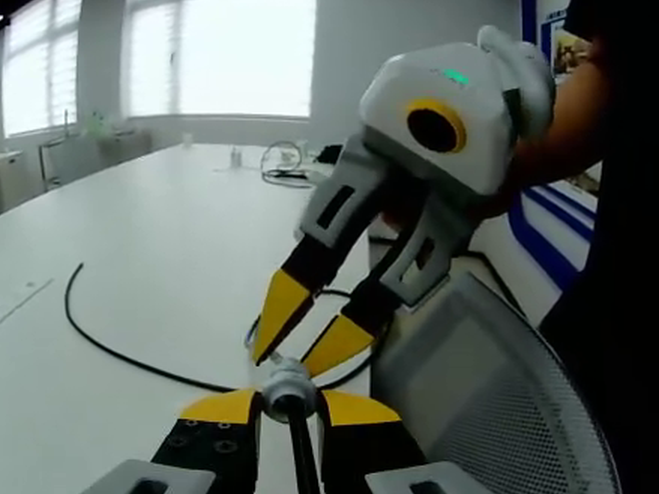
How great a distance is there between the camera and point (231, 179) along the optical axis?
1163mm

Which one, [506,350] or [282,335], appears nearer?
[282,335]

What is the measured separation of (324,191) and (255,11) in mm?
2552

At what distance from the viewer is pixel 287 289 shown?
16.3cm

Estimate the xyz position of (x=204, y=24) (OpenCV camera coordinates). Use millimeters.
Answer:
(-943, -1828, 1974)

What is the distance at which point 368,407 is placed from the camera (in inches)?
3.69

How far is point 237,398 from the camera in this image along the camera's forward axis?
0.10 metres

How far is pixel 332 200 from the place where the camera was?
0.17 metres

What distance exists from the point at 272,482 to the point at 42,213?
1.03 meters

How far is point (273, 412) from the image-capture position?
107 millimetres

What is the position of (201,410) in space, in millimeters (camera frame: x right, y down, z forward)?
(-39, 53, 86)

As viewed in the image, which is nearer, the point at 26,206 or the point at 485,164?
the point at 485,164

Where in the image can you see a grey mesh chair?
[508,443]

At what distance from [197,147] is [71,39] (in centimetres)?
240.6

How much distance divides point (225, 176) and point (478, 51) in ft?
3.92

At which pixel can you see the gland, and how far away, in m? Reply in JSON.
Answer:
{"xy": [285, 386], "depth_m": 0.110}

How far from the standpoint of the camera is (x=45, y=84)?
2175mm

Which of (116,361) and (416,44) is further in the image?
(416,44)

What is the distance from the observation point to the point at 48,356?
281mm
